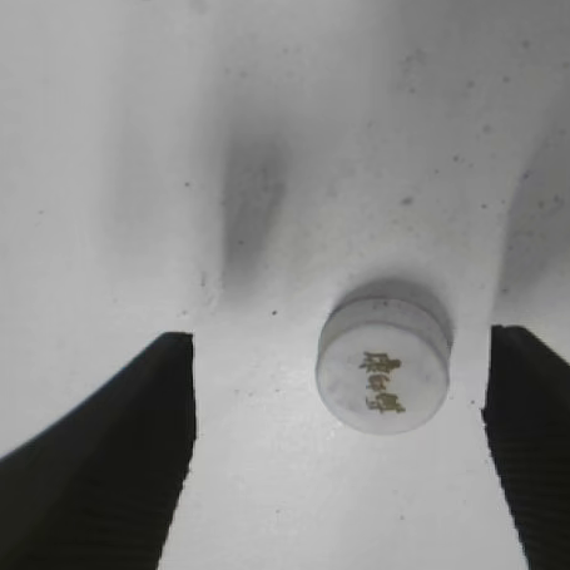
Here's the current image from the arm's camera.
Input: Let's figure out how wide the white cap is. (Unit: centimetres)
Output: Roughly 2.7 cm.
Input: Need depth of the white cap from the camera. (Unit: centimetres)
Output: About 12.8 cm from the camera.
